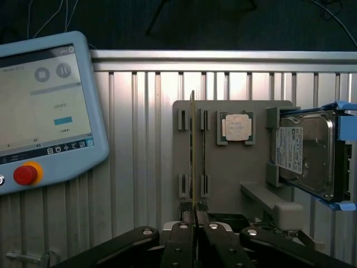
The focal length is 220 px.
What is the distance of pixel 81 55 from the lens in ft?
1.126

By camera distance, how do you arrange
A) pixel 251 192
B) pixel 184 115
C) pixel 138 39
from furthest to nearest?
pixel 138 39, pixel 184 115, pixel 251 192

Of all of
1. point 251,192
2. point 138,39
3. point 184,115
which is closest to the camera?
point 251,192

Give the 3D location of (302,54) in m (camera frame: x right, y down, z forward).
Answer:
(0.222, -0.146, 0.385)

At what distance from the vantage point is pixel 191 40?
3.931 feet

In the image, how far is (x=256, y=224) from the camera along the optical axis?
32.9 centimetres

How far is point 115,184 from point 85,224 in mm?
88

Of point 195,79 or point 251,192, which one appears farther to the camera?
point 195,79

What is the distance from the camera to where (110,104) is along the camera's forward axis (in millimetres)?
382

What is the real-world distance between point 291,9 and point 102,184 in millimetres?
1392

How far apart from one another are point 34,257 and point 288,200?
46.0 cm

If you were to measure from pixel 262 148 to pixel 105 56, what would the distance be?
1.032ft

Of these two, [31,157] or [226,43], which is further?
[226,43]

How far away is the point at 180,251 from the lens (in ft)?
0.277

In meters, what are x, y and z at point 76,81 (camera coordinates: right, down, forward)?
(-0.160, -0.088, 0.345)

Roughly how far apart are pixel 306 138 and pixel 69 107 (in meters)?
0.344

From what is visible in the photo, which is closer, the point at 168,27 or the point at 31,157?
the point at 31,157

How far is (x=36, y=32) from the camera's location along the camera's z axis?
1206 mm

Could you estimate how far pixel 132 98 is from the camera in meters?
0.382

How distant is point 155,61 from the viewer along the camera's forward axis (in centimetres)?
37.9

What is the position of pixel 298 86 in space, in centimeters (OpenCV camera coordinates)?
(21.3, -9.0, 38.7)

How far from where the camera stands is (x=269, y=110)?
36.6 cm

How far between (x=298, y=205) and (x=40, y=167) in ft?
1.196
